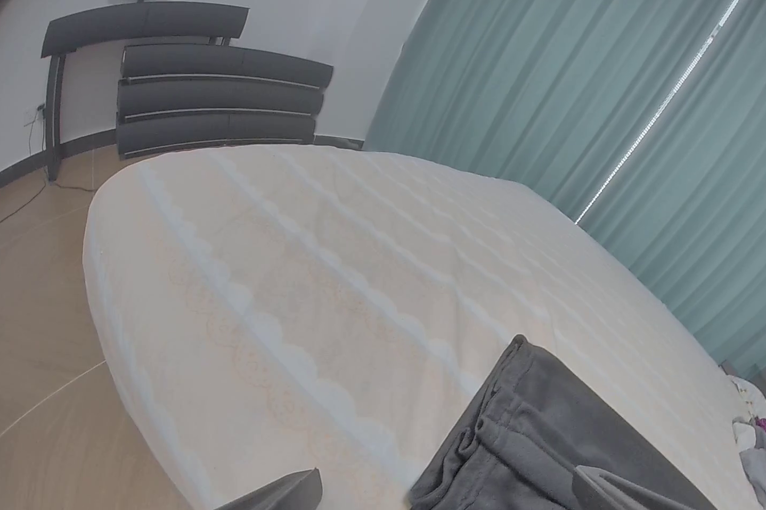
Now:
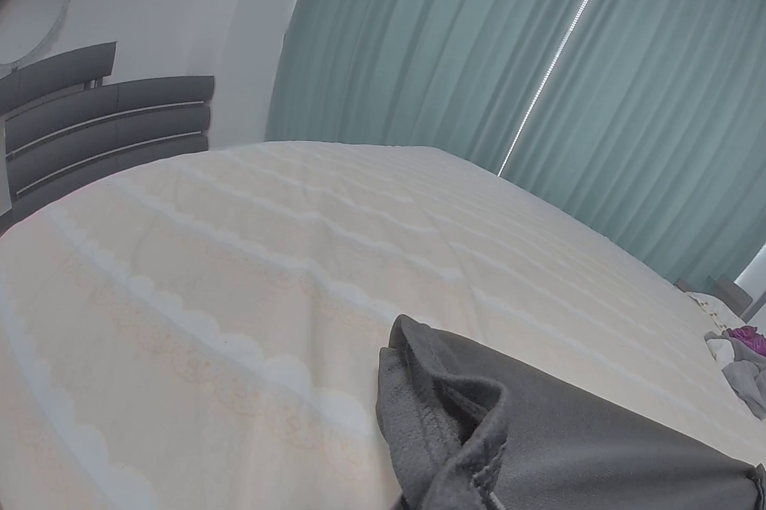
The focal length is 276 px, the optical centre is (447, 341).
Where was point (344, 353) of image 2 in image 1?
[475, 350]
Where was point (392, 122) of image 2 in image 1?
[488, 150]
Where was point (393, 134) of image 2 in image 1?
[486, 162]
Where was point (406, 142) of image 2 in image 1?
[497, 172]
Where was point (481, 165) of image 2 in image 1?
[563, 210]
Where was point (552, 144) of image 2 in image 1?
[632, 204]
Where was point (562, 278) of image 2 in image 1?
[619, 335]
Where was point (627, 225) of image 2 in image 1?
[687, 296]
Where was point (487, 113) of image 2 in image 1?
[577, 161]
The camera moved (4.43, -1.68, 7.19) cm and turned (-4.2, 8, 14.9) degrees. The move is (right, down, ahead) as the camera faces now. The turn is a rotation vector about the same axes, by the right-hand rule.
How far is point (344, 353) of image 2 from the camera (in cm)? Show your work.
Same point in image 1: (475, 350)
Lens distortion: small
With the camera's turn undone = (475, 350) rotated by (4.2, -8, -14.9) degrees = (436, 327)
Parallax in x = 436 - 344 = 92 px
Pixels from centre = 436 - 447 = -11 px
Depth = (focal length * move right - pixels from centre * move ahead) / parallax = (276 * 4.43 - (-11) * 7.19) / 92 = (1222.68 - (-79.09)) / 92 = 1301.77 / 92 = 14.1 cm
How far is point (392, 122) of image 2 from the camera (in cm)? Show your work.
Same point in image 1: (488, 150)
Lens distortion: too large to triangulate
Depth by eye ~ 131.7 cm
